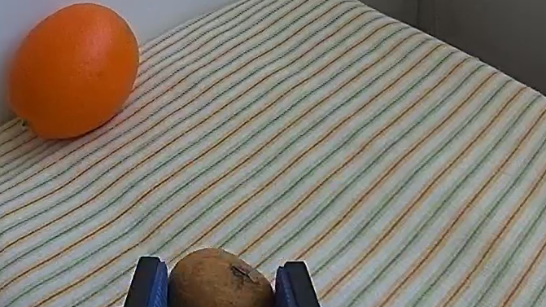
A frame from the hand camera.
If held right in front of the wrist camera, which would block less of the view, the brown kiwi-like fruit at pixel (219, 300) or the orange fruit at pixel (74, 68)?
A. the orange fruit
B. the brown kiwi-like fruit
B.
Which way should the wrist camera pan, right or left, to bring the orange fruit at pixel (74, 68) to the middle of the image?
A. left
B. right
A.
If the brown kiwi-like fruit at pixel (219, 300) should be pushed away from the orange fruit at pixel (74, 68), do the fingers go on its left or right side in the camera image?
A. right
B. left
B.
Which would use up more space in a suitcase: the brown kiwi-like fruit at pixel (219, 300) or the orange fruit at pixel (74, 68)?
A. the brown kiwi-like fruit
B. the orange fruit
B.
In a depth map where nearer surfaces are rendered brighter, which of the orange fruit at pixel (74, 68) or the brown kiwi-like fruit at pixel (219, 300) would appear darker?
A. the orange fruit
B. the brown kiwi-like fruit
A.
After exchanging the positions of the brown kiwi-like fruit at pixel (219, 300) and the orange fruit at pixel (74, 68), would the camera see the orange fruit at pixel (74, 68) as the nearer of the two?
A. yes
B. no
A.
